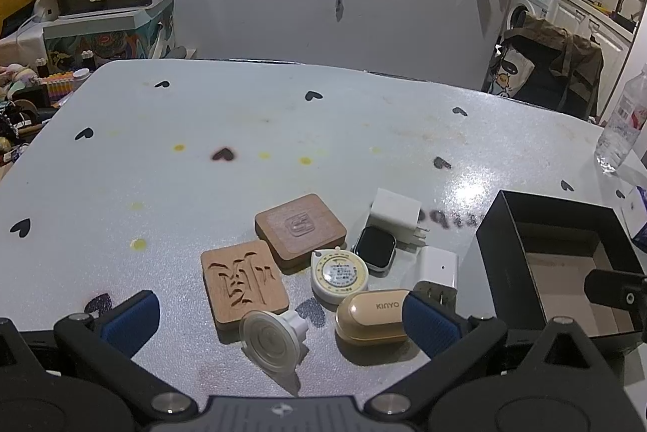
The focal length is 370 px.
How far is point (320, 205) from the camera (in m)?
0.380
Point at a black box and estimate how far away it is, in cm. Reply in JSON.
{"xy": [540, 247], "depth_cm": 36.4}
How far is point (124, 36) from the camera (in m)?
0.866
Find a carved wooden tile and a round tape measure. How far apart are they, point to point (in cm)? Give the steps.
Carved wooden tile: pixel (241, 274), depth ≈ 31.4 cm
Round tape measure: pixel (338, 272), depth ≈ 32.2 cm
Offset across the image ≈ 8.4 cm
Depth offset = 32.2 - 31.4 = 0.8 cm
Total distance = sqrt(offset across the image^2 + depth offset^2) = sqrt(8.4^2 + 0.8^2) = 8.4 cm
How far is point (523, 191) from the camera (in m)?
0.437
